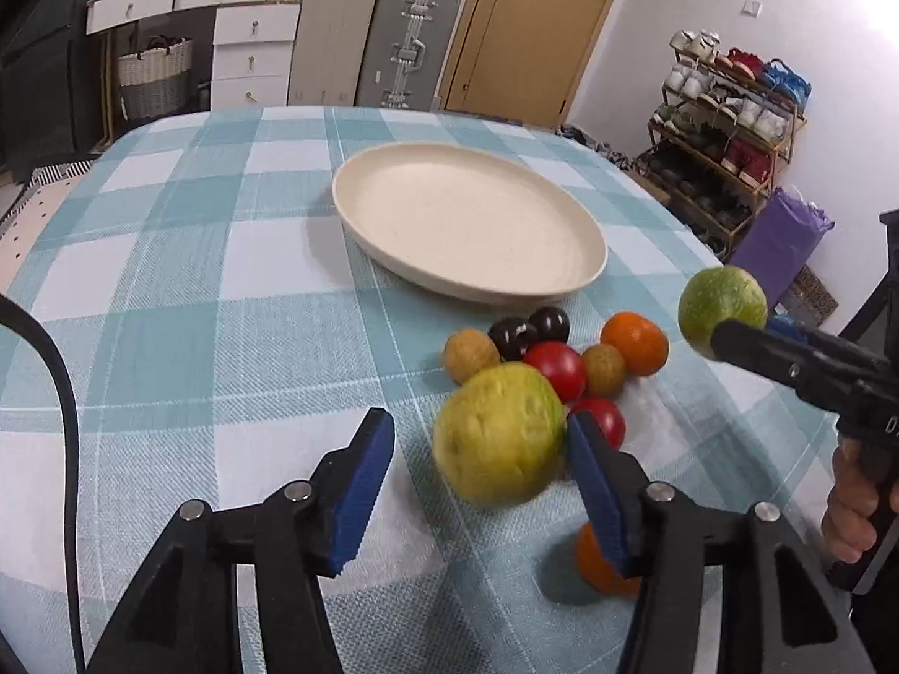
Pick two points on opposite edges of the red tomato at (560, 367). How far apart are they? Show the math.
Real size: about 3.2 cm
Opposite edges: (537, 344), (583, 391)
Size in pixels = sqrt((583 - 537)^2 + (391 - 344)^2) = 66 px
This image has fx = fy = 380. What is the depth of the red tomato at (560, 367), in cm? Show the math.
Distance = focal length * real size / size in pixels = 380 * 3.2 / 66 = 18.4 cm
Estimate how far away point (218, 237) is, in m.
0.204
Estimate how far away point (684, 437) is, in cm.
18.5
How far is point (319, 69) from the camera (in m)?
1.236
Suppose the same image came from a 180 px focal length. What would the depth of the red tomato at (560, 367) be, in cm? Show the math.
Distance = focal length * real size / size in pixels = 180 * 3.2 / 66 = 8.7 cm
